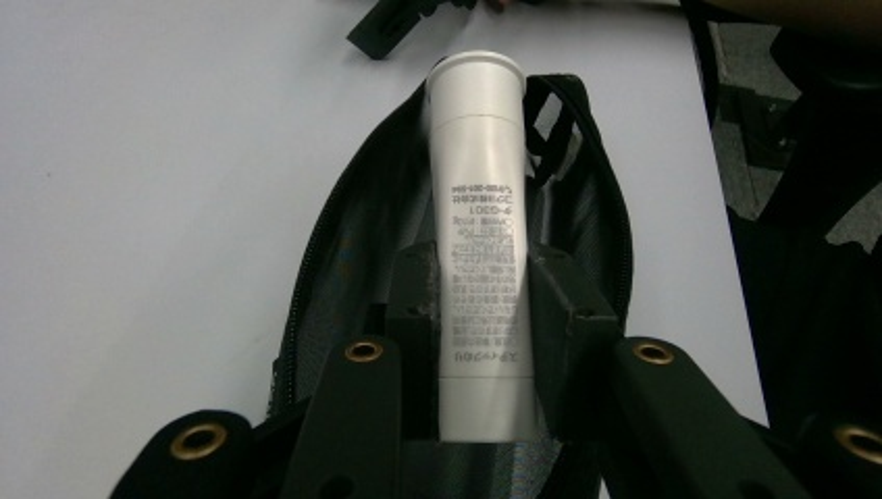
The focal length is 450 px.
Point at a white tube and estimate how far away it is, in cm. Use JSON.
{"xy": [483, 223], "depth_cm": 10.0}
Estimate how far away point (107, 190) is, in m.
0.22
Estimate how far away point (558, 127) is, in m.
0.19
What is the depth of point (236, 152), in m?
0.23
